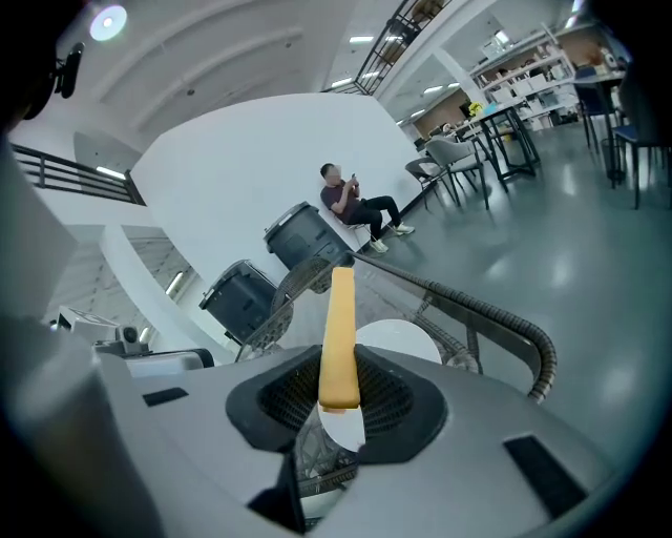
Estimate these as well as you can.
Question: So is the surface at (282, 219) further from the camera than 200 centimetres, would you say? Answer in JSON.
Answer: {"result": false}

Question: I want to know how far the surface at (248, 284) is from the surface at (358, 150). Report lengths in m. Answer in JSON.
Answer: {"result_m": 2.308}

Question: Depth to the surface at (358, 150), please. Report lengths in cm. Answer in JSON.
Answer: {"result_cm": 203.5}

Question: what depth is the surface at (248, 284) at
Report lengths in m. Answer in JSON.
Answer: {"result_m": 1.269}

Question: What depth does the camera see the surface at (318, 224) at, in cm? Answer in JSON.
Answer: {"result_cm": 135.9}

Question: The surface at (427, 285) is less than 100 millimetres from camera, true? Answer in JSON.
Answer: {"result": false}

